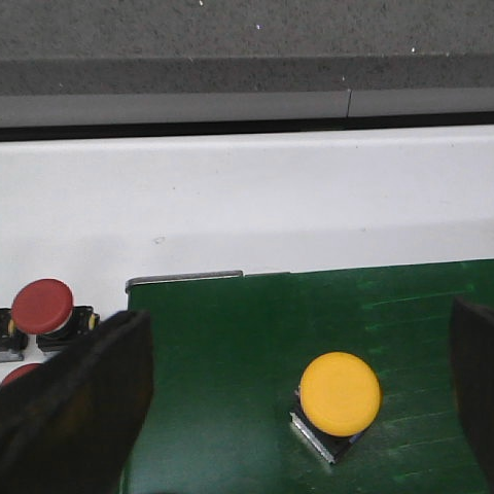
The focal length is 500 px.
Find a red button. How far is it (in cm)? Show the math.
Location: (43, 304)
Edges: (42, 279), (42, 333)
Span in pixels = 333 − 279 = 54 px
Actual span ≈ 3.6 cm
Distance = focal length × actual span ÷ span in pixels = 500 × 3.6 ÷ 54 = 33.3 cm
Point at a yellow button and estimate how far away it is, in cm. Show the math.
Location: (341, 388)
Edges: (340, 352), (340, 435)
Span in pixels = 435 − 352 = 83 px
Actual span ≈ 3.8 cm
Distance = focal length × actual span ÷ span in pixels = 500 × 3.8 ÷ 83 = 22.9 cm
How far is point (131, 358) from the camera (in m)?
0.10
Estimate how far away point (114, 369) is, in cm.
8.8
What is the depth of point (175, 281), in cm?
34.4
